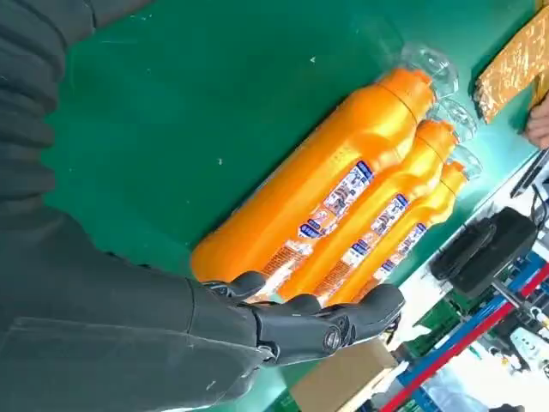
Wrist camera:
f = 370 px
**Question:** Quick one: how much further out is pixel (347, 263) than pixel (111, 177)? Give it in m.
**Answer:** 0.152 metres

**Question:** Please report the distance between the lens and pixel (431, 92). Give it in m.
**Answer:** 0.315 metres

**Question:** Is the camera closer to pixel (335, 196) than to pixel (533, 33)? Write 1 for yes and 0 for no.
**Answer:** 1

